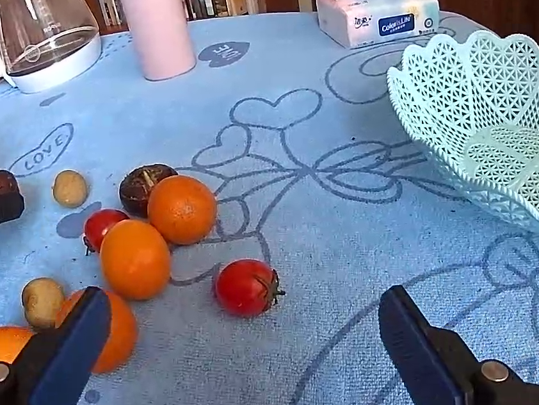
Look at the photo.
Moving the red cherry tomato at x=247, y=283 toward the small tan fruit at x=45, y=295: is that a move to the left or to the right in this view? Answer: left
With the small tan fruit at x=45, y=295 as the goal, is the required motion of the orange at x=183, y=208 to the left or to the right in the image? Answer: left
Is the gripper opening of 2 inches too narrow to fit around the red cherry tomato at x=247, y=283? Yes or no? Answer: no
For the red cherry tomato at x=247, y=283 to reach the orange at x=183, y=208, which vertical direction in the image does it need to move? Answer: up
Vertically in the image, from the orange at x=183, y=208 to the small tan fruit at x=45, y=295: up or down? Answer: down
